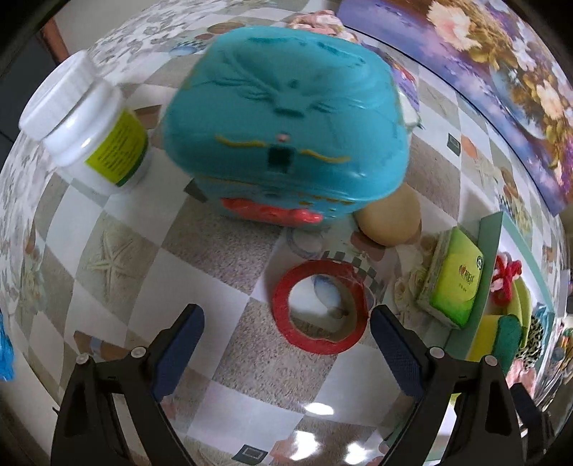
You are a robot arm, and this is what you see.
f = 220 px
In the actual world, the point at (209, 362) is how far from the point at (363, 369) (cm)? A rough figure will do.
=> 10 centimeters
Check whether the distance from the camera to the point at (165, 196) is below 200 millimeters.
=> yep
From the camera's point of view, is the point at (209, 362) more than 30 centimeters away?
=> nope
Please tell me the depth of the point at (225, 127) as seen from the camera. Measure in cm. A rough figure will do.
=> 5 centimeters
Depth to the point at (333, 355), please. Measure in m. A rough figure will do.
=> 0.13 meters
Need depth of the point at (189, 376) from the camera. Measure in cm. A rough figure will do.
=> 11 centimeters
